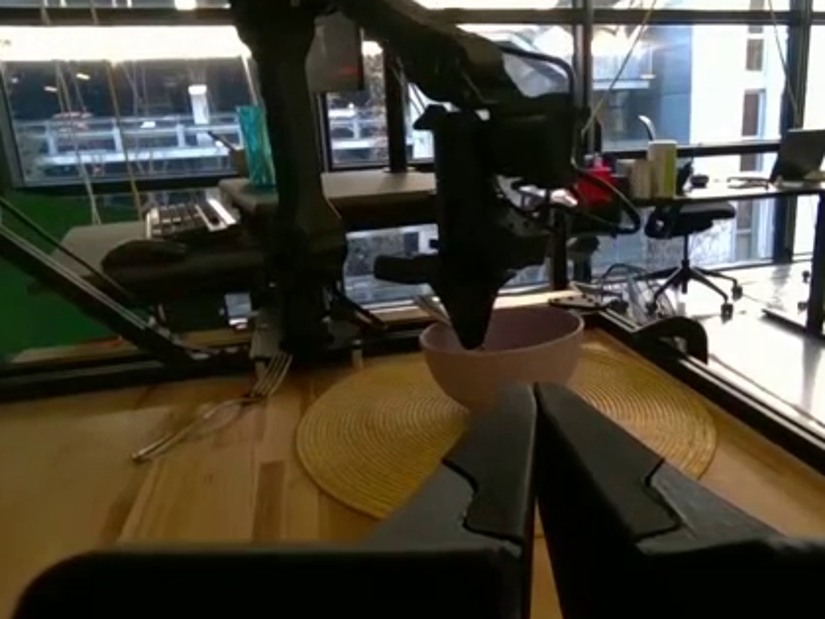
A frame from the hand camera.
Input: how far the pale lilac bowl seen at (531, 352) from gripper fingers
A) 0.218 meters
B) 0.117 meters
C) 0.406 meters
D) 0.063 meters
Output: C) 0.406 meters
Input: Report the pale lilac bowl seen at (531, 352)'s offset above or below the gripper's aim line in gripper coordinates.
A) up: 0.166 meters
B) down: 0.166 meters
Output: B) down: 0.166 meters
